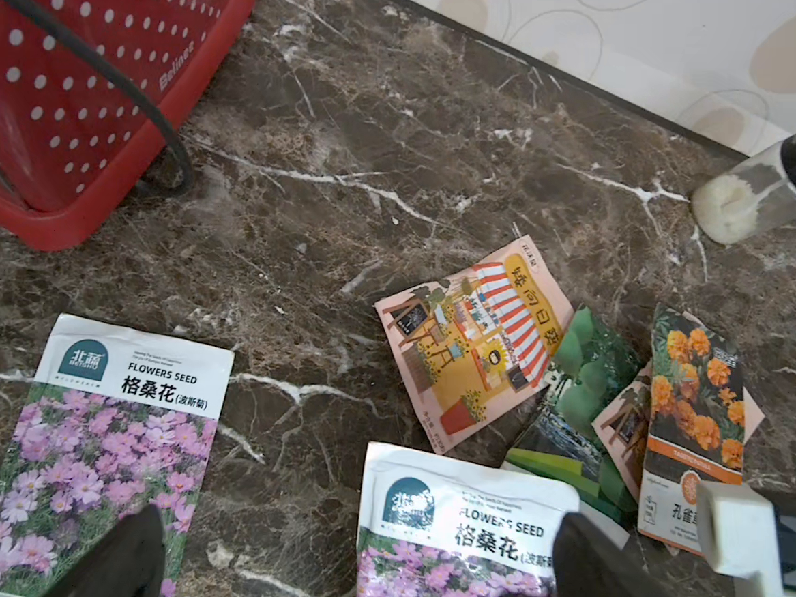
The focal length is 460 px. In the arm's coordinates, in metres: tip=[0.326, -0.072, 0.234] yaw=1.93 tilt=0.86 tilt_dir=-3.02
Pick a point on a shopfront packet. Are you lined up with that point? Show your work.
Shopfront packet: pixel (476, 355)
Spot straight below the gripper: (260, 492)
Offset right in the picture ≈ 0.160 m
Offset up in the picture ≈ 0.090 m
Picture right, in the arm's axes = (cos(yaw), sin(yaw)) = (cos(1.93), sin(1.93)) = (-0.352, 0.936)
Picture up, in the arm's axes = (-sin(yaw), cos(yaw)) = (-0.936, -0.352)
Move = offset right * picture right + offset up * picture up = 0.160 * (-0.352, 0.936) + 0.090 * (-0.936, -0.352) = (-0.141, 0.118) m
Goal = tip + move = (0.326, -0.072) + (-0.141, 0.118) = (0.185, 0.046) m
Distance to move = sqrt((-0.141)^2 + 0.118^2) = 0.184 m
Lined up (within 0.02 m)? 0.184 >= 0.02, so no
